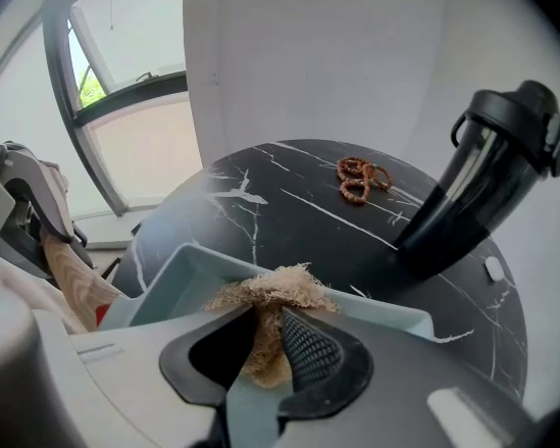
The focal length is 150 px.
Distance of the spot at pixel (162, 217) from the lens, in cm? 16.9
Give me the range from the camera to the spot at pixel (207, 275). Measure in cm. 12.7
For this photo, is the spot at pixel (273, 247) or the spot at pixel (138, 216) closer to the camera? spot at pixel (273, 247)
Find the distance between the spot at pixel (126, 261) and the camera. Measure in cm. 12.2
distance from camera to the spot at pixel (258, 222), in cm? 17.8
